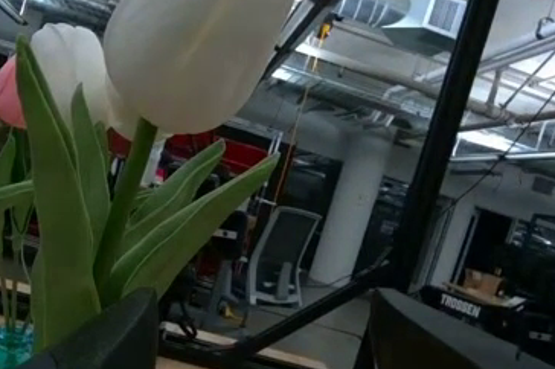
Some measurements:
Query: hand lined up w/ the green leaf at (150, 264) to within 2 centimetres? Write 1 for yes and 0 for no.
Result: 0
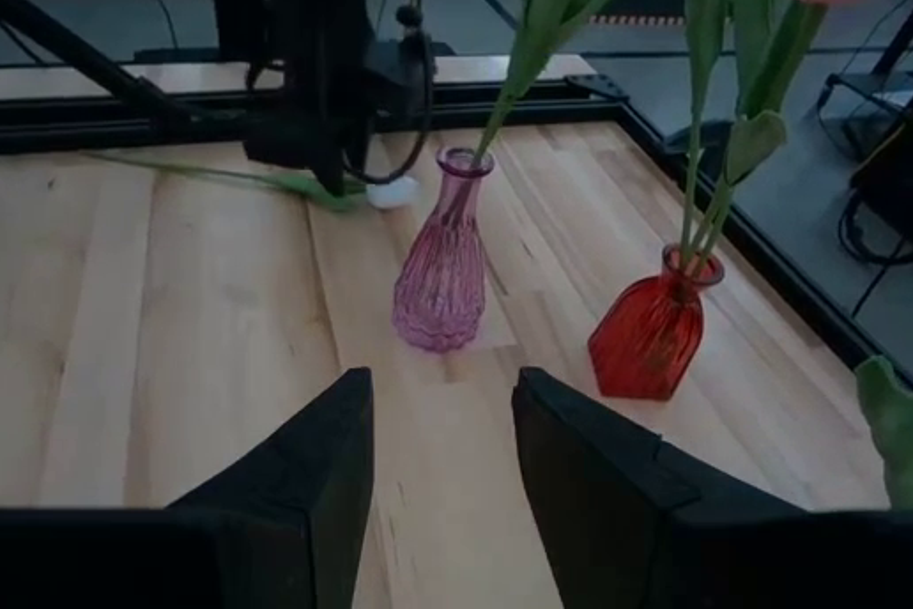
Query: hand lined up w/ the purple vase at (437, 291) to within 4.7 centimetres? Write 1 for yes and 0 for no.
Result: 0
